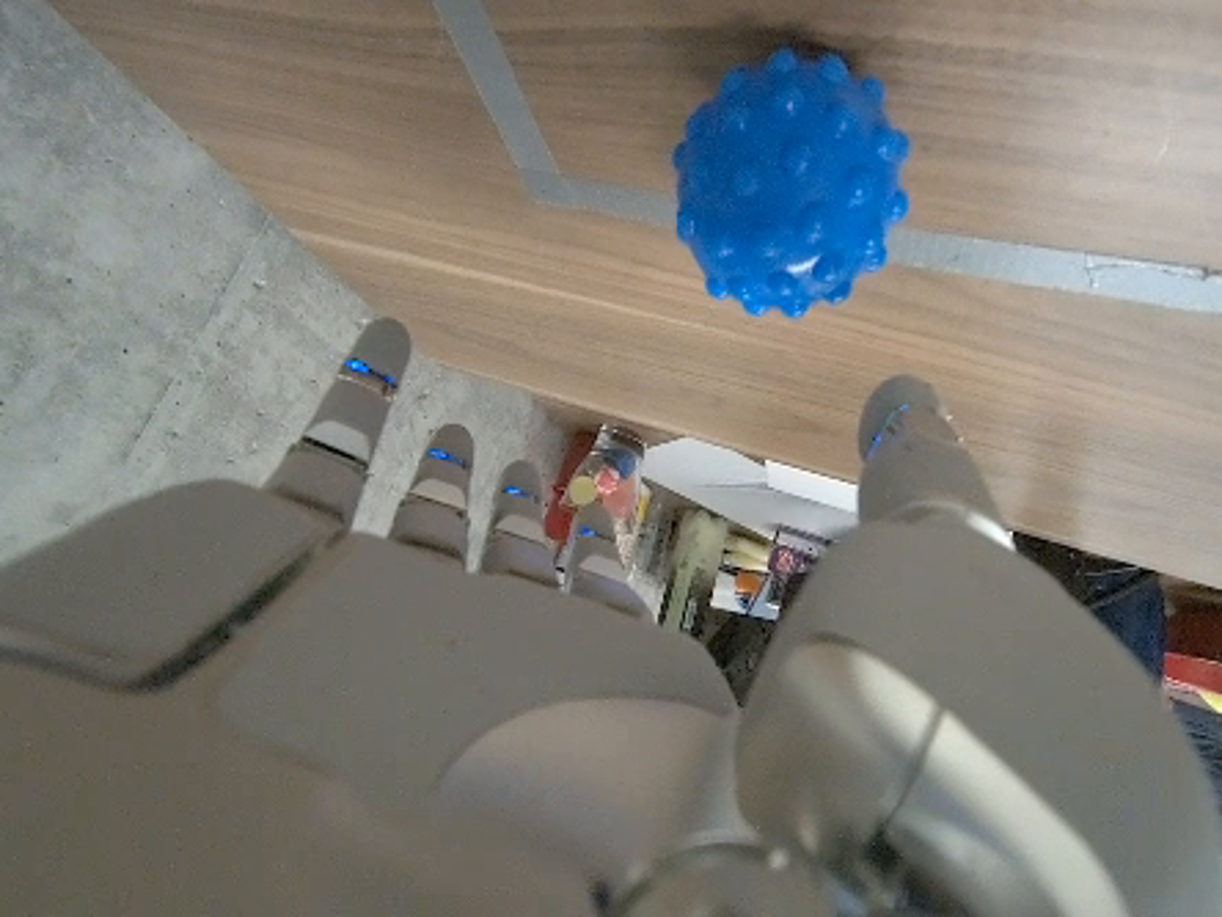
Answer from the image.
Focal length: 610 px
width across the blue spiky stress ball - 53 millimeters
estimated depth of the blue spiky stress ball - 138 millimeters
